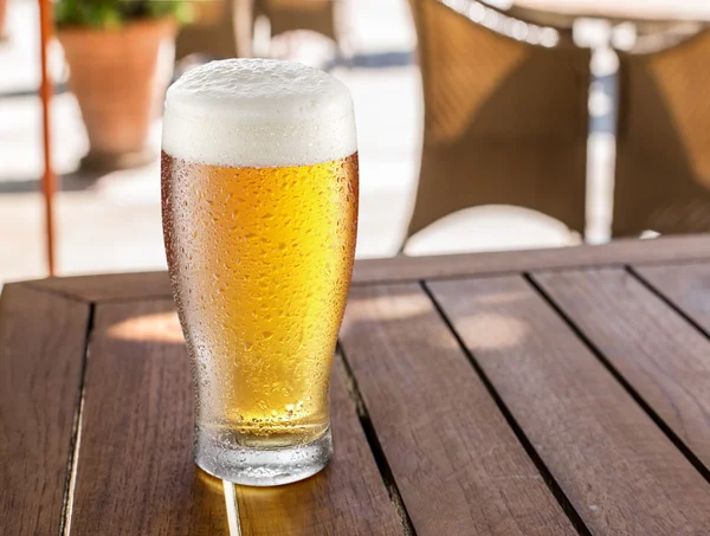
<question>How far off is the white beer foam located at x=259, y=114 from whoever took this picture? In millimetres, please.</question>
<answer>679</answer>
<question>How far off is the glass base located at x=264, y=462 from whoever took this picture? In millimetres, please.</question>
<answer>708</answer>
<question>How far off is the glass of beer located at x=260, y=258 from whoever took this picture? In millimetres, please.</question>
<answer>681</answer>
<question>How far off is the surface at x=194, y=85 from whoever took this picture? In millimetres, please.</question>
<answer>691</answer>
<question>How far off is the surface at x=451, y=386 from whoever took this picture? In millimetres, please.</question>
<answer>800</answer>
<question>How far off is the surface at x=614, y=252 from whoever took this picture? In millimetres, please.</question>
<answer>992</answer>
